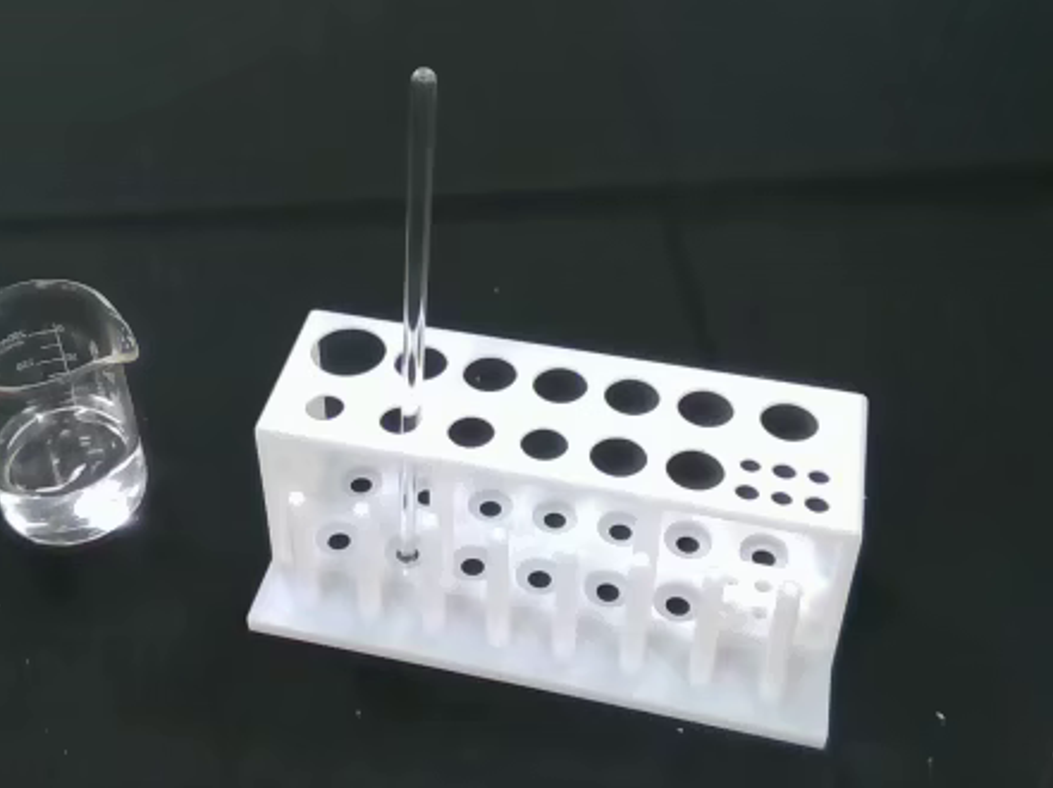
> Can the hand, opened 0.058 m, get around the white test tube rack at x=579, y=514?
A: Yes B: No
B
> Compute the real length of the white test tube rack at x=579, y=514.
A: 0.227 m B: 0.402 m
A
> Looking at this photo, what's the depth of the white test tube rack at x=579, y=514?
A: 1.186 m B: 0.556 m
B
